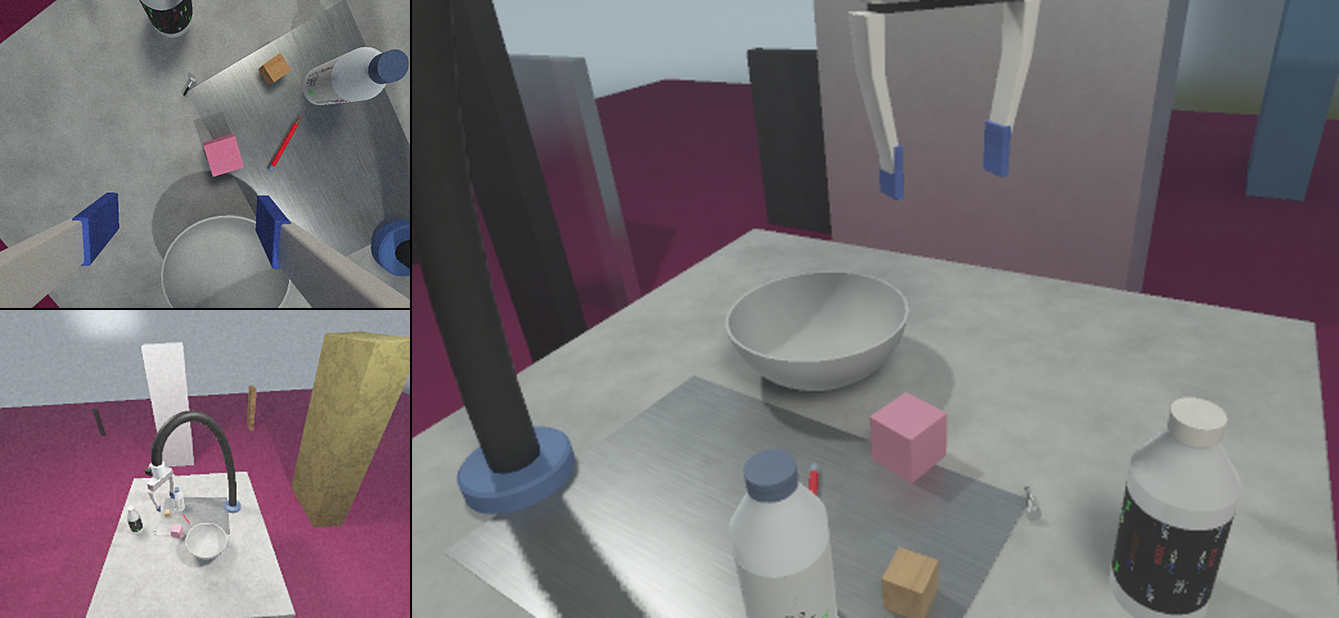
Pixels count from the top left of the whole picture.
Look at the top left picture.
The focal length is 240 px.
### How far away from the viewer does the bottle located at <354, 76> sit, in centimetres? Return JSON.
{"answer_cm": 25.6}

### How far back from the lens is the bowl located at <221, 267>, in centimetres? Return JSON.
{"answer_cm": 40.5}

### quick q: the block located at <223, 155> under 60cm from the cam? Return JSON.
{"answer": true}

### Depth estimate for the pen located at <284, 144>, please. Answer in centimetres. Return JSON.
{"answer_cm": 37.1}

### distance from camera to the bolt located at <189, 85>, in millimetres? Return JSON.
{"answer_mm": 358}

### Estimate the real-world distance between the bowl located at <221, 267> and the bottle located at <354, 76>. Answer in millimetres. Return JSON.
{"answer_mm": 338}

